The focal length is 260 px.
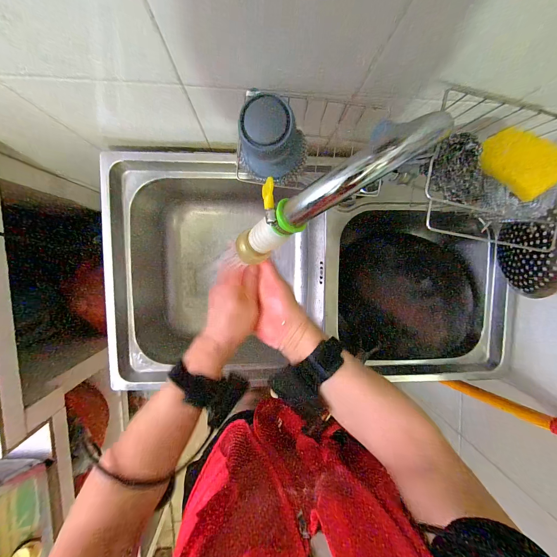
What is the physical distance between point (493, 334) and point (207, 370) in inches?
22.25

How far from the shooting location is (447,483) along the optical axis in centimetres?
25.3

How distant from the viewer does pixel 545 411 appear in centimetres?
50.4

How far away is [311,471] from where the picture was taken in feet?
1.204

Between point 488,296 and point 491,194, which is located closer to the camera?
point 491,194

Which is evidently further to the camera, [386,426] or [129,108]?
[129,108]

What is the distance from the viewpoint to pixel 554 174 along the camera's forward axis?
11.20 inches

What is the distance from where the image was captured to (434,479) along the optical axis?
0.261 m

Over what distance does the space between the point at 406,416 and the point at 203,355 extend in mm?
237

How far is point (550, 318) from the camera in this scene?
49.4cm

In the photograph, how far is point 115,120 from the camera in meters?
0.446

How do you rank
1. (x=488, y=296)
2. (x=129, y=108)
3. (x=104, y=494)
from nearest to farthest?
(x=104, y=494) < (x=129, y=108) < (x=488, y=296)

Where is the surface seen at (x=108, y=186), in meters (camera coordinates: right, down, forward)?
(-0.281, -0.152, 0.438)

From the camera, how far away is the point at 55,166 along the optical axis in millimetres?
589

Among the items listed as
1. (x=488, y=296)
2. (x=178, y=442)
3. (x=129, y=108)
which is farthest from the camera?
(x=488, y=296)

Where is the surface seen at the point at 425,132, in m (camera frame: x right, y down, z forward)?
(0.100, -0.099, 0.179)

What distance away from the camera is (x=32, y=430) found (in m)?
0.480

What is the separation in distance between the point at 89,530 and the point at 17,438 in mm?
349

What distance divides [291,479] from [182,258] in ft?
1.588

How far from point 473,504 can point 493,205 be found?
1.015 ft

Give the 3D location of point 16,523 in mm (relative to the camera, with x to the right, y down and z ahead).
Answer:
(-445, 417, 449)

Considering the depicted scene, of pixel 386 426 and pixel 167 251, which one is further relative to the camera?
pixel 167 251

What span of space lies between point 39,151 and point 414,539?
84.7cm
